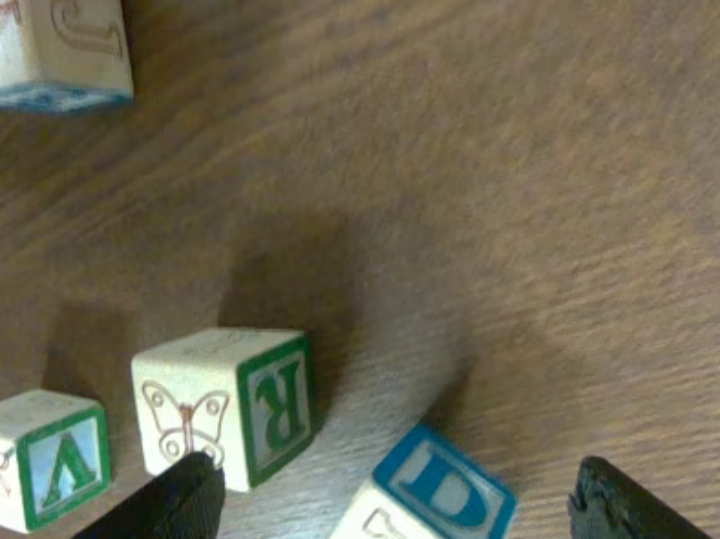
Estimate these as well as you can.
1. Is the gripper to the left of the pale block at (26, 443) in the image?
no
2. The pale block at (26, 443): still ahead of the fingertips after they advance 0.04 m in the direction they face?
yes
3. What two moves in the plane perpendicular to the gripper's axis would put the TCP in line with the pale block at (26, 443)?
0.104 m to the left; 0.043 m down
